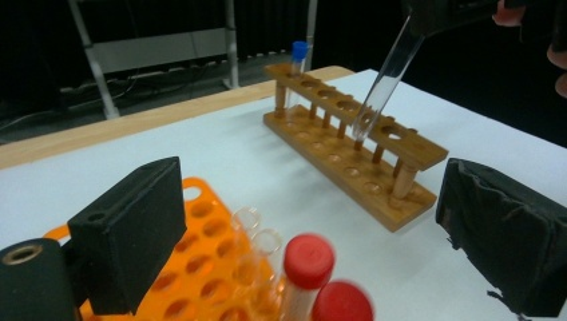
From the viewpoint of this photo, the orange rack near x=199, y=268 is 192 millimeters away.
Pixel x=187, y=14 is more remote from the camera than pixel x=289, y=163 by 1501 millimeters.
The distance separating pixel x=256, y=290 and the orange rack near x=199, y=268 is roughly 42 millimeters.
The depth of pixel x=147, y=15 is 1707 millimeters.
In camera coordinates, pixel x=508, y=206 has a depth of 65 millimeters.
